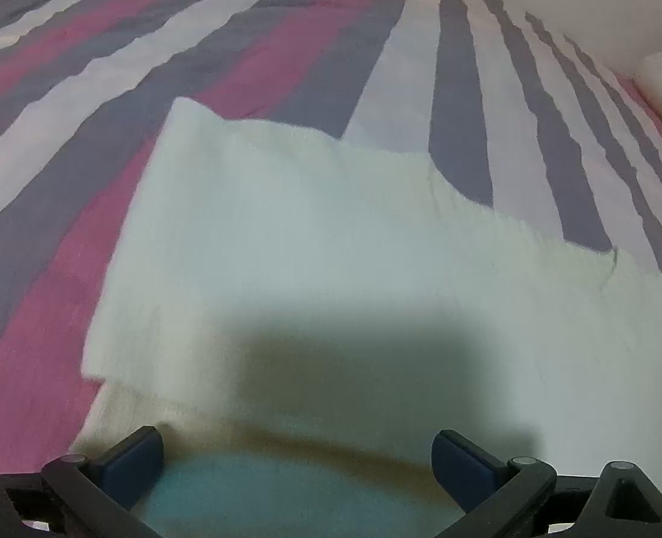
### Which is nearer in depth, the surface at (59, 508) or the surface at (380, 184)?
the surface at (59, 508)

### Answer this for the image: the surface at (76, 259) closer to the camera than the surface at (616, 304)?
yes

### depth of the surface at (40, 231)
Use metres.
0.176 meters

### 0.5 meters: is the surface at (383, 186) farther than that from the camera?
no

### Can you tell how far the surface at (149, 412) is from the camera (metres)?
0.134 meters

